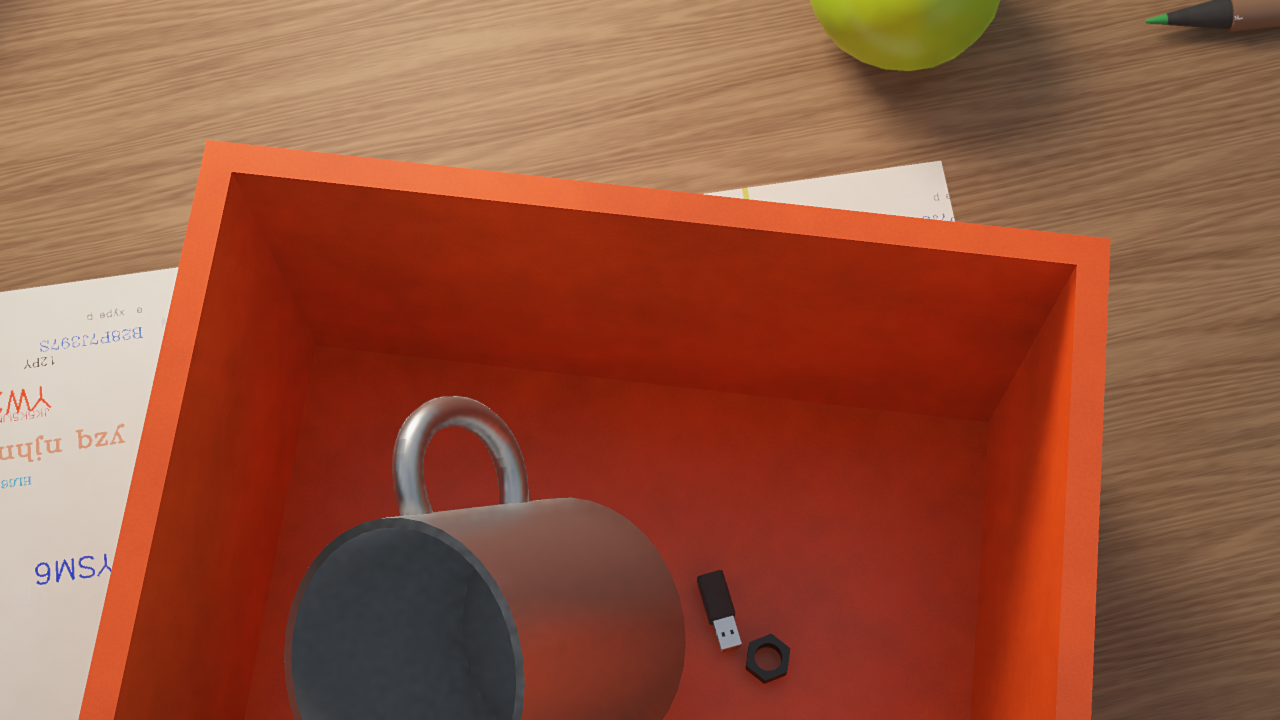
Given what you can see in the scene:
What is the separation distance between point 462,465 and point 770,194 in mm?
177

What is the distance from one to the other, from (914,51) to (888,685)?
0.259m

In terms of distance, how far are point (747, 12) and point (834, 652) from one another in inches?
11.37

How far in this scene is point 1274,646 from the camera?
28.98 inches

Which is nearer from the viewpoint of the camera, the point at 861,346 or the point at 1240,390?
the point at 861,346

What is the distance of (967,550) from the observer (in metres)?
0.746

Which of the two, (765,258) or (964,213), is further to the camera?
(964,213)

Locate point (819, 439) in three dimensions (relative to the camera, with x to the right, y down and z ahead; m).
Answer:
(0.073, 0.032, 0.762)

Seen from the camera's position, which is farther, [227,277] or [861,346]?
[861,346]

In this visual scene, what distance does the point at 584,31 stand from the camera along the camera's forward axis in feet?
2.723

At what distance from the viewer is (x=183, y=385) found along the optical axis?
594 mm

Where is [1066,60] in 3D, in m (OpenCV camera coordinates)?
(0.188, -0.132, 0.824)

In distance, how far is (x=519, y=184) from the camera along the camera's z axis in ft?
2.025

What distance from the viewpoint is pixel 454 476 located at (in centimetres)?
75.7

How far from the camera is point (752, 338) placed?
70.7cm

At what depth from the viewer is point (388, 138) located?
813 mm

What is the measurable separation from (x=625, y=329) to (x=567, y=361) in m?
0.051

